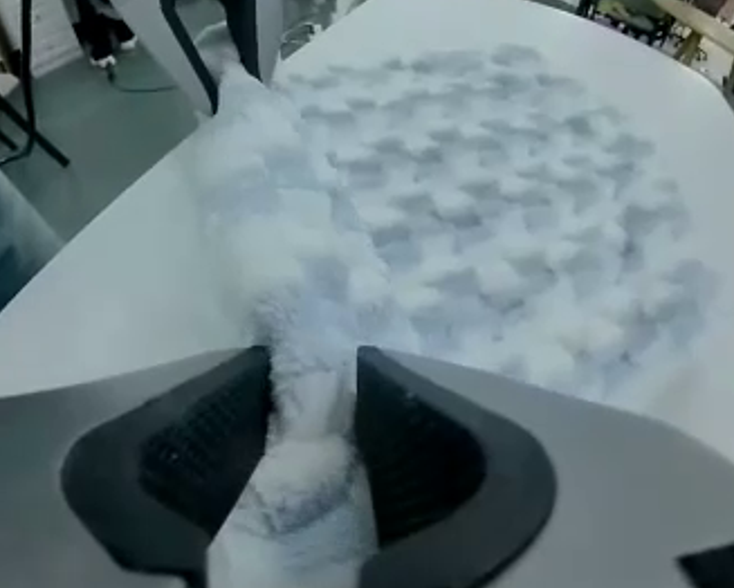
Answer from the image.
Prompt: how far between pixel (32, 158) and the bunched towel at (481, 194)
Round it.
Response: 2.05 m

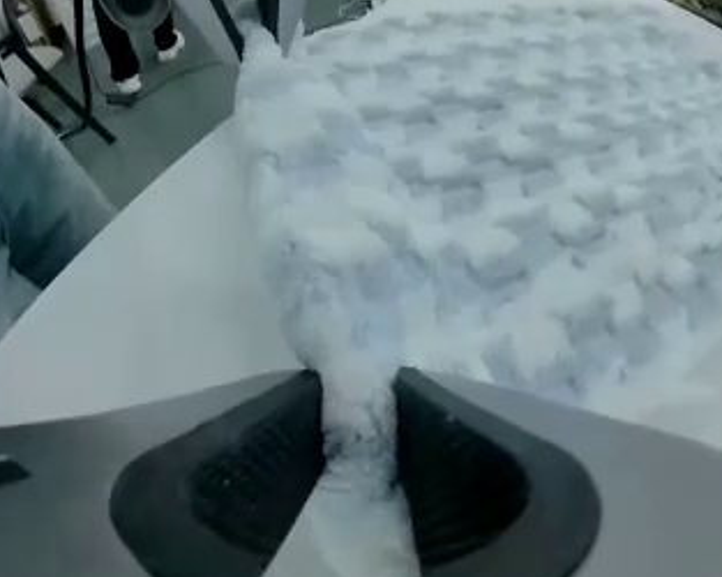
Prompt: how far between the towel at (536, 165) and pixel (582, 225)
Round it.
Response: 0.04 m

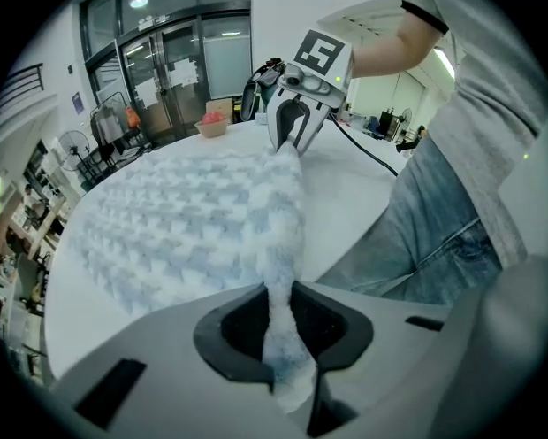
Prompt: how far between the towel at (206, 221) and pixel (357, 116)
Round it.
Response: 4.00 m

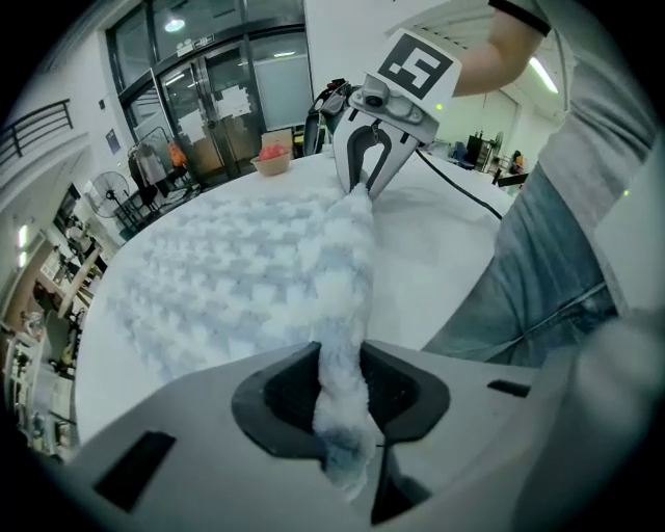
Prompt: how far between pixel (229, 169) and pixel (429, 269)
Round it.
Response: 3.98 m

